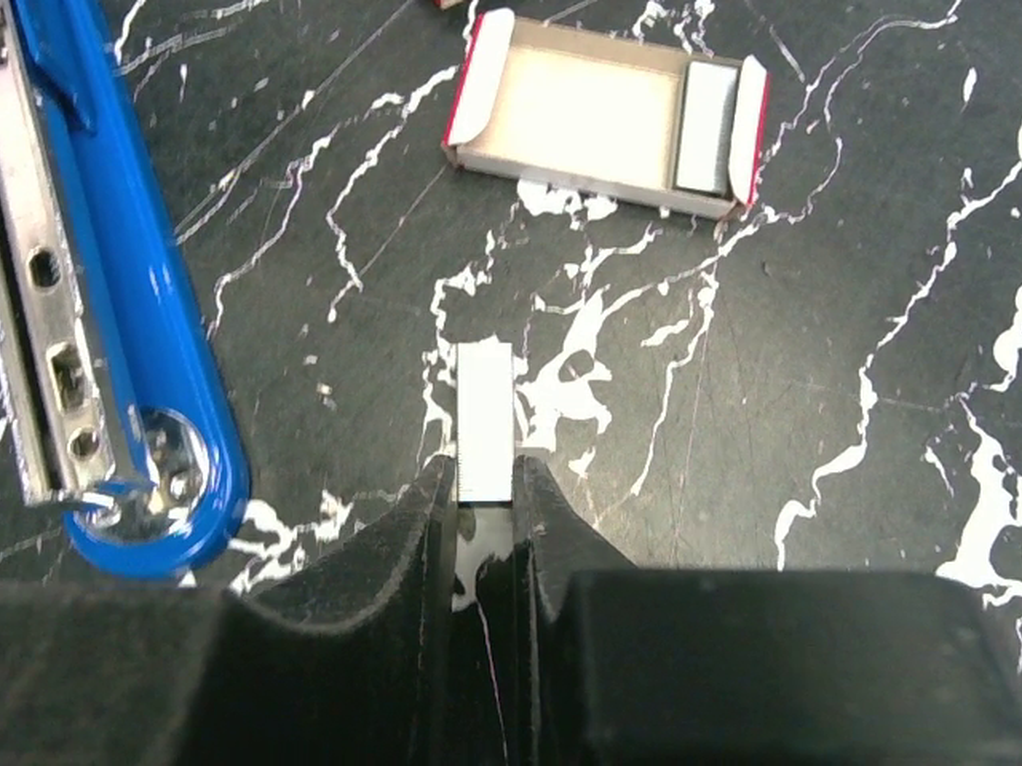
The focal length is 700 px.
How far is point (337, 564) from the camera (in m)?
0.09
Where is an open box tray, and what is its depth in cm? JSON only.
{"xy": [602, 112], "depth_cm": 17.4}
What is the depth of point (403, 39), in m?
0.18
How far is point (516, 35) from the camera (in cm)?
17.4
